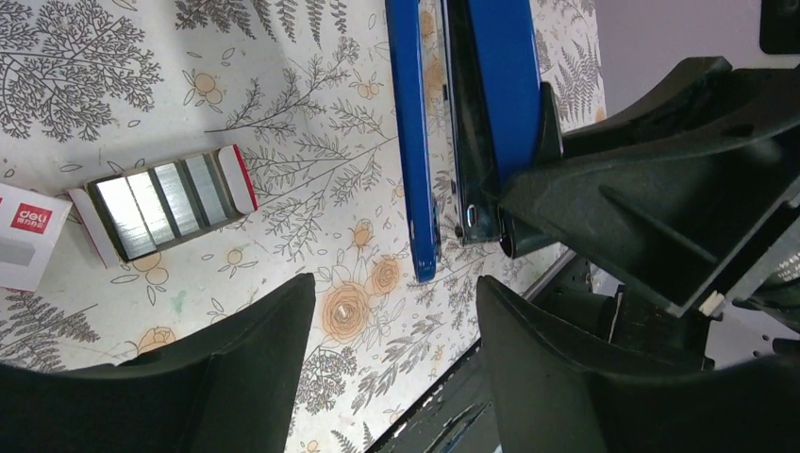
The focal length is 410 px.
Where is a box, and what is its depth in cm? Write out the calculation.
Location: (34, 212)
Endpoints: (11, 288), (36, 193)
Span in the image = √((36 − 11)² + (288 − 193)²) = 98 px
Real span ≈ 3.8 cm
Distance from the camera = focal length × real span / span in the image = 410 × 3.8 / 98 = 15.9 cm
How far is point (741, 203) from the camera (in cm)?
14.0
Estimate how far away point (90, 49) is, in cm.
17.8
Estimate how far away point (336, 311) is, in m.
0.276
